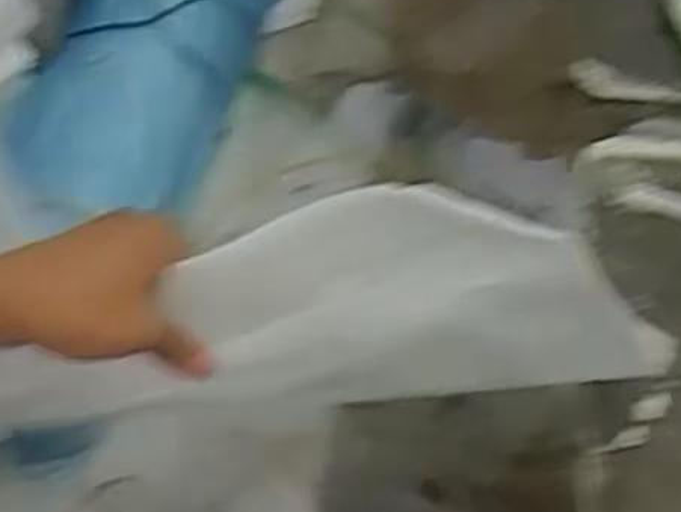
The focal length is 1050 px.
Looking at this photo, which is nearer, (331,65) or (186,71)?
(186,71)

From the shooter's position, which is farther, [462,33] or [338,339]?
[462,33]

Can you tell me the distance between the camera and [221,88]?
1630mm

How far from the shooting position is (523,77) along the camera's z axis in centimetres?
173.5

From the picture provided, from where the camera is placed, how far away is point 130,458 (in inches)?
57.27

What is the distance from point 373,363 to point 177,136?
114.2 cm

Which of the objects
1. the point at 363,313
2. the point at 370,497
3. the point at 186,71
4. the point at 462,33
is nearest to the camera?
the point at 363,313

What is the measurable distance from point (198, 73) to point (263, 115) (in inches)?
7.63

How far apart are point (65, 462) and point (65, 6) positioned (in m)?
0.679

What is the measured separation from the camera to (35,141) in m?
1.589

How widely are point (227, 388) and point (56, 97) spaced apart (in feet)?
3.673

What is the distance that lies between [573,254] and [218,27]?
125.5cm

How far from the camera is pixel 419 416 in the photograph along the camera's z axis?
1483mm

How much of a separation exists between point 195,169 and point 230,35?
225 mm

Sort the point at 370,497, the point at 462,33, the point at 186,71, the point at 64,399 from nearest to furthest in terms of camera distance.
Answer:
the point at 64,399 < the point at 370,497 < the point at 186,71 < the point at 462,33

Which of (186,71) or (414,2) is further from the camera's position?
(414,2)

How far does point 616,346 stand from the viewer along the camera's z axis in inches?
21.35

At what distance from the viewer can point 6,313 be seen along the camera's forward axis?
0.487m

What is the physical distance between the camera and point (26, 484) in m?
1.443

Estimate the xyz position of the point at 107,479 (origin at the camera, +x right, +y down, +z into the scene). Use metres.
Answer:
(-0.310, 0.295, 1.449)

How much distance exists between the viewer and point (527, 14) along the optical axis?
1.805 meters

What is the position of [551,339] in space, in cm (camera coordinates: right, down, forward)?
(10.8, 4.1, 53.8)

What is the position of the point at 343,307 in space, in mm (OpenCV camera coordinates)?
(2, 25, 530)
